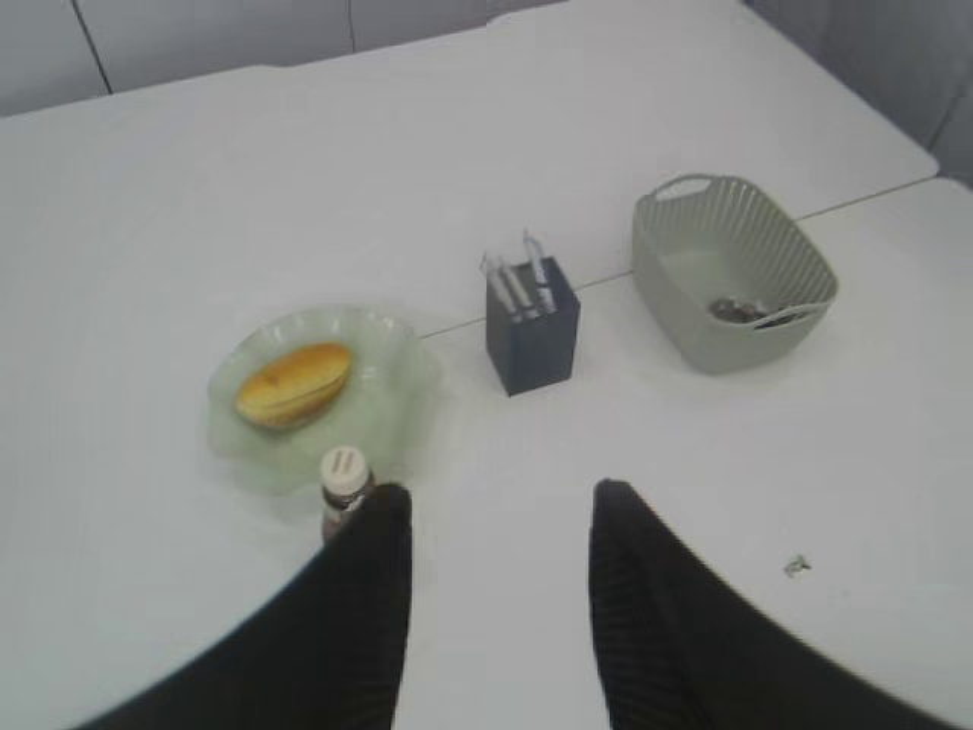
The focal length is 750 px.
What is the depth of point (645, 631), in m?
0.086
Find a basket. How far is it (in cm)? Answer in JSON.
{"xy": [710, 239], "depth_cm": 88.2}
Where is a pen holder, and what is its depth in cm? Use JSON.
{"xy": [532, 350], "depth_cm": 71.1}
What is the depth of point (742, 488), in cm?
68.8
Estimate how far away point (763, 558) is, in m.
0.644
